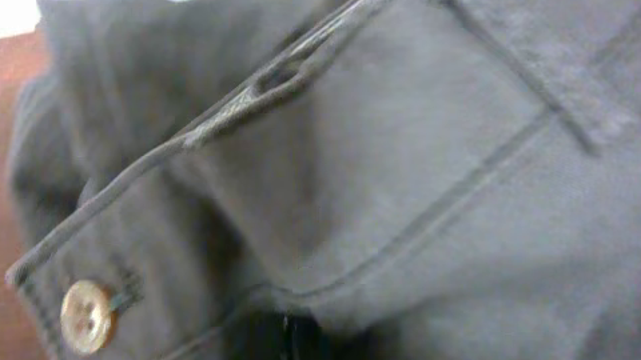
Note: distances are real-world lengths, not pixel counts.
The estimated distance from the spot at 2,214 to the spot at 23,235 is 2.0 centimeters.
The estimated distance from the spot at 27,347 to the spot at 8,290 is 2.2 centimeters.
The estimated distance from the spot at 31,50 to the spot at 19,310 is 12.7 centimeters.
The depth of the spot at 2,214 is 14.9 centimeters.
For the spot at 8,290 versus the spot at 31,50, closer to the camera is the spot at 8,290.
